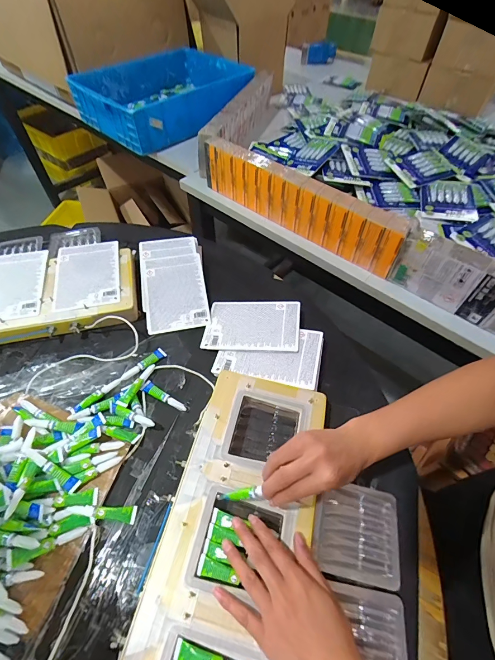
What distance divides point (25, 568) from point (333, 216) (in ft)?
2.36

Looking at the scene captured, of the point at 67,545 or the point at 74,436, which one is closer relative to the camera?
the point at 67,545

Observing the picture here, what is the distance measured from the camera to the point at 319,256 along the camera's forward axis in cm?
71.3

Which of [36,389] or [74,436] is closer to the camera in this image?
[74,436]

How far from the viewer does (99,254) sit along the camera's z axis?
2.118ft

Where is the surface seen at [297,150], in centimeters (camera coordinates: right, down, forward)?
(14.3, -51.5, 92.8)

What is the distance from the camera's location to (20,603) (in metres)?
0.36

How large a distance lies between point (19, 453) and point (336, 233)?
0.65 m

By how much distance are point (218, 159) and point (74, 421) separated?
0.65 m

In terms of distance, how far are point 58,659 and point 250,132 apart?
120.3 centimetres

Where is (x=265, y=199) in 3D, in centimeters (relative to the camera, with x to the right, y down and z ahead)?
(4.2, -30.3, 75.2)

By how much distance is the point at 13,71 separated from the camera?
50.63 inches

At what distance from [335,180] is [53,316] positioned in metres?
0.71

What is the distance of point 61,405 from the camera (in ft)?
1.64

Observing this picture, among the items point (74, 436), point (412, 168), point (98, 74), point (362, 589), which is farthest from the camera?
point (98, 74)

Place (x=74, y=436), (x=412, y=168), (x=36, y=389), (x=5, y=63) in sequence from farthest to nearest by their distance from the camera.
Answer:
(x=5, y=63) > (x=412, y=168) > (x=36, y=389) > (x=74, y=436)

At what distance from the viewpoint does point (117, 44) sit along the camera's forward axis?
1100 millimetres

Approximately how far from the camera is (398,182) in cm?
80.8

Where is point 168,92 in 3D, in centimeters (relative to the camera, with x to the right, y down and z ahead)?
(-28.9, -86.7, 118.4)

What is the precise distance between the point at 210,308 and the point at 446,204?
60.7cm

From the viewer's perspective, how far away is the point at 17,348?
561 mm

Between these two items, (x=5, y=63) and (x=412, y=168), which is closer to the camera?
(x=412, y=168)

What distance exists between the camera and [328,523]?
0.41 metres
